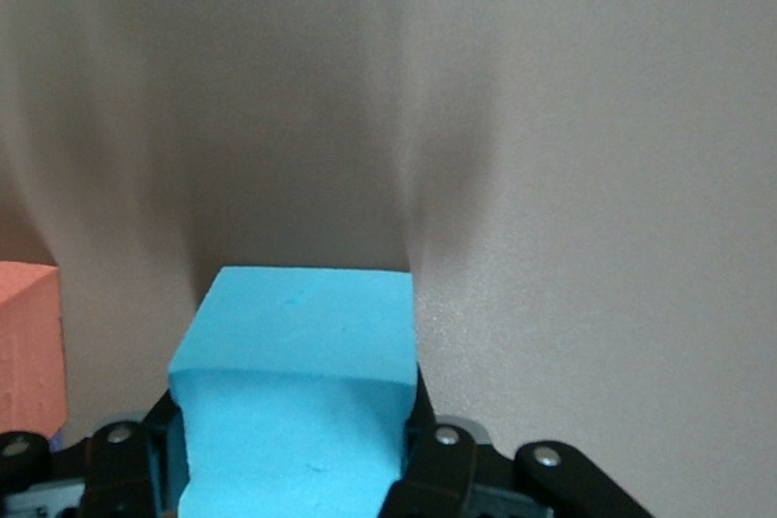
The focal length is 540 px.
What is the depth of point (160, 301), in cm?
18.3
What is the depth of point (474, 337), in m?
0.179
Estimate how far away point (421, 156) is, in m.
0.164
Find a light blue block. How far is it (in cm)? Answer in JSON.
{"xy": [294, 365], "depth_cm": 12.4}
